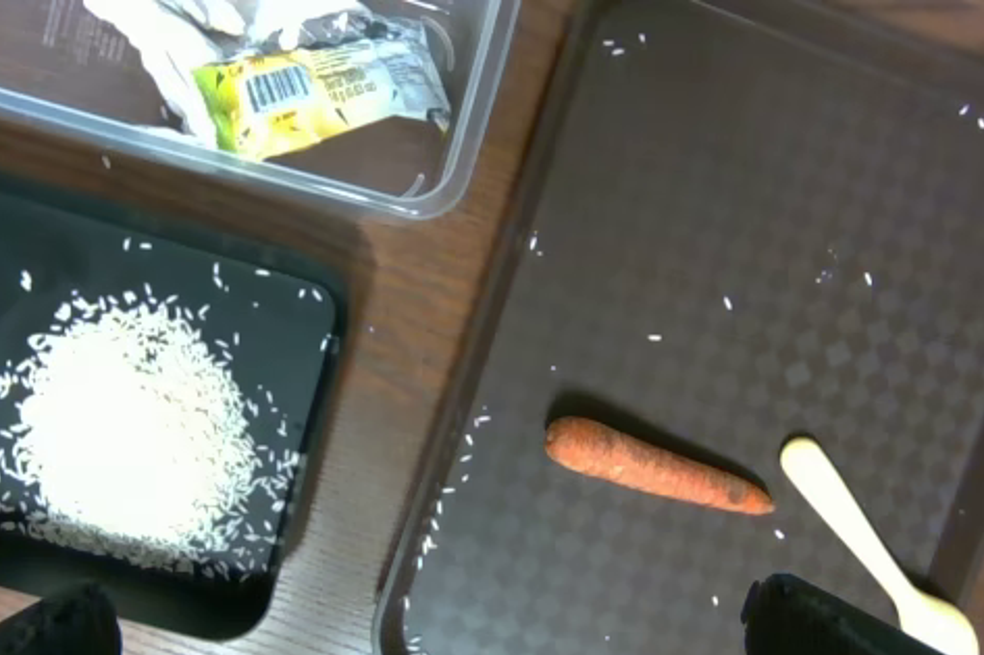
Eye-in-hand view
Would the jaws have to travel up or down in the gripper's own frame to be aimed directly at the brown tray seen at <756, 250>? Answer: It's down.
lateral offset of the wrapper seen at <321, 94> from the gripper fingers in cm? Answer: Best guess: 4.6 cm to the left.
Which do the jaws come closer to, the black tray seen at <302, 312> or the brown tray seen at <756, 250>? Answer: The black tray, it's closer.
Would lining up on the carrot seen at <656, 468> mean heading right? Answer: yes
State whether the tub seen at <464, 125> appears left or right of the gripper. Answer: For the tub seen at <464, 125>, it's right.
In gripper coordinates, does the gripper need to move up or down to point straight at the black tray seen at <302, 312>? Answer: You'd move down.
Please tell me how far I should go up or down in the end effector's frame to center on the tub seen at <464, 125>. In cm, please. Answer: 3.5 cm up in the tool frame.
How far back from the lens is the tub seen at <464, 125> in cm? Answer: Estimated at 34.5 cm.
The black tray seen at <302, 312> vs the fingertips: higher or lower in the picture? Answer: The black tray seen at <302, 312> is higher in the picture.
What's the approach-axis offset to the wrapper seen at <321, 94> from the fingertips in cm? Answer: I'd say 24.4 cm.
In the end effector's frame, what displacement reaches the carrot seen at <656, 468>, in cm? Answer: You'd move 11.6 cm to the right, 12.1 cm down and 21.5 cm forward.
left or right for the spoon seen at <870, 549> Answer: Right, that's it.
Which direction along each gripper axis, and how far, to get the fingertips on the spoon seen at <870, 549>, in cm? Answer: The fingertips will meet the spoon seen at <870, 549> after a gripper-frame move of 23.8 cm to the right, 17.0 cm down and 21.1 cm forward.
